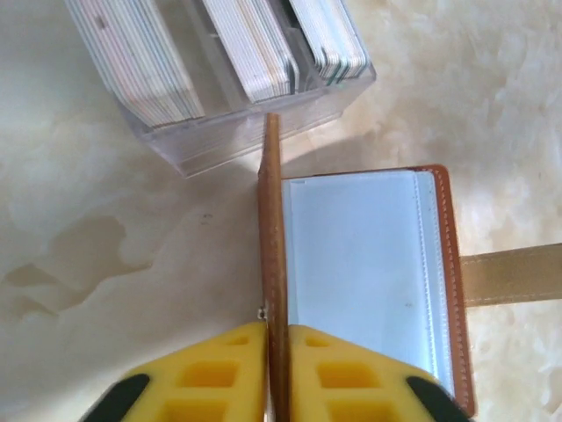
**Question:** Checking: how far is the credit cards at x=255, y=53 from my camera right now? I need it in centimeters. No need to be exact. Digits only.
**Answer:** 9

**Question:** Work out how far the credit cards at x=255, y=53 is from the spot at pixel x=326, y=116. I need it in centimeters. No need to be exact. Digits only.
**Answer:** 9

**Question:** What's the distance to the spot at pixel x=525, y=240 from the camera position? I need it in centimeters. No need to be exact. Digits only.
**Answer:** 24

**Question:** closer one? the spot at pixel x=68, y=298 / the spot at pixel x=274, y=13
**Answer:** spot at pixel x=274, y=13

